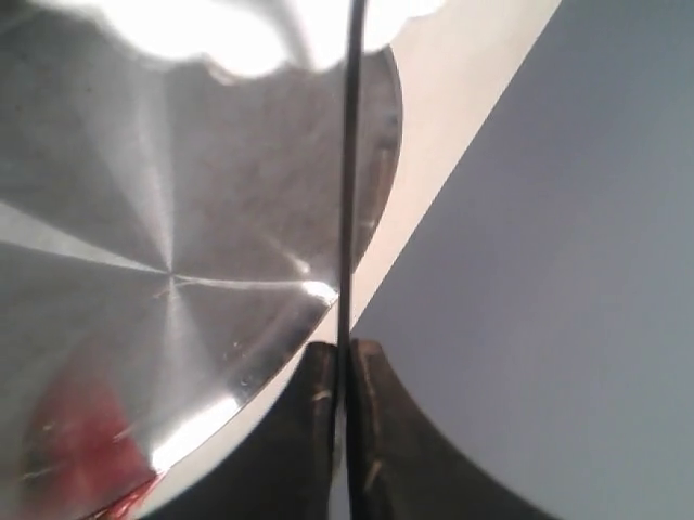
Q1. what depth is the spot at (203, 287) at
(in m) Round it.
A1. Approximately 0.24 metres

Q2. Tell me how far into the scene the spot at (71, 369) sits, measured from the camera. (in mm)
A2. Approximately 203 millimetres

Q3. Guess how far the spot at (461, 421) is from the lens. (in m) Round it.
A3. Approximately 0.45 metres

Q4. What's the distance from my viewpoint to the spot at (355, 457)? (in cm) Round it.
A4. Approximately 9 centimetres

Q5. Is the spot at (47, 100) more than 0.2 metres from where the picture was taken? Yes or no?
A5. No

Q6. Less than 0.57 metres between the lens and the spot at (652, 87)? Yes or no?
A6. Yes

